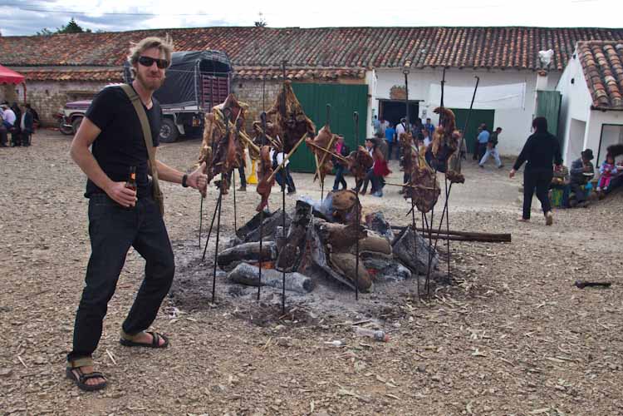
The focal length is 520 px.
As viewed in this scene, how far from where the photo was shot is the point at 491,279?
580 centimetres

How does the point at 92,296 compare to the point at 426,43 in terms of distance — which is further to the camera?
the point at 426,43

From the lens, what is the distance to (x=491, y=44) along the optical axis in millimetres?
21203

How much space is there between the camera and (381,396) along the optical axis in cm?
344

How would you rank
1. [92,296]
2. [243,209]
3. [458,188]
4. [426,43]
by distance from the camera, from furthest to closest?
[426,43], [458,188], [243,209], [92,296]

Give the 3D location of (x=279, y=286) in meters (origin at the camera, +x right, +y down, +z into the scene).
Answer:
(-0.32, 0.78, 5.19)

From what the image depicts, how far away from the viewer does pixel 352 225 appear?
5270 millimetres

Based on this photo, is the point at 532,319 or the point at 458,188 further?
the point at 458,188

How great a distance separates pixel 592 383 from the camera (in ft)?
12.0

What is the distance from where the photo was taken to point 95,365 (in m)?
3.53

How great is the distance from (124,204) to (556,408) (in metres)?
3.01

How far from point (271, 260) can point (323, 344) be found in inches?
63.0

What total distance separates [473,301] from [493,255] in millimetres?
1796

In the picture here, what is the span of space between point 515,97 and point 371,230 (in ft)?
37.8

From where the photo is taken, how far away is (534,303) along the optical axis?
5148 mm

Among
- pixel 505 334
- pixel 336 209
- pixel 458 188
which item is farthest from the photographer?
pixel 458 188

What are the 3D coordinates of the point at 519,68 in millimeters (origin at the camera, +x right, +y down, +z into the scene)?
(7525, -5031, 18812)

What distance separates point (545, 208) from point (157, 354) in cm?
752

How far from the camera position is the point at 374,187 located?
12.5 m

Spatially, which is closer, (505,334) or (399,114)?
(505,334)

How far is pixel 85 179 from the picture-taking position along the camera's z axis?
41.4 ft

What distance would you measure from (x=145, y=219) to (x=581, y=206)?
1027cm

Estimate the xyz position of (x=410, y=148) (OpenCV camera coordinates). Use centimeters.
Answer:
(103, -62, 541)
